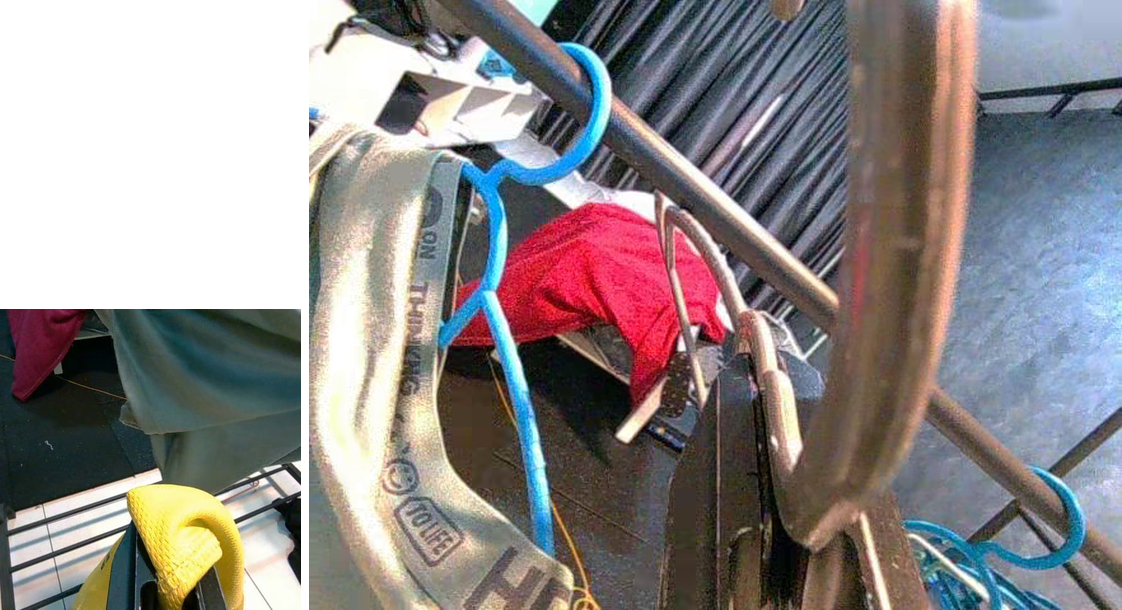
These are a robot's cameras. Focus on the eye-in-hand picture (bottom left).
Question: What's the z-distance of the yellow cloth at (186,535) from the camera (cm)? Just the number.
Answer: 7.1

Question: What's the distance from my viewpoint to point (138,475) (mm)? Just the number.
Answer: 1019

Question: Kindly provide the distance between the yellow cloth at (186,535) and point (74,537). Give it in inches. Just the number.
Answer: 33.0

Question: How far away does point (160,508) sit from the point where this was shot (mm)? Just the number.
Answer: 77

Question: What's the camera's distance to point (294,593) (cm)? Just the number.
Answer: 80.3

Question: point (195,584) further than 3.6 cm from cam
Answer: yes

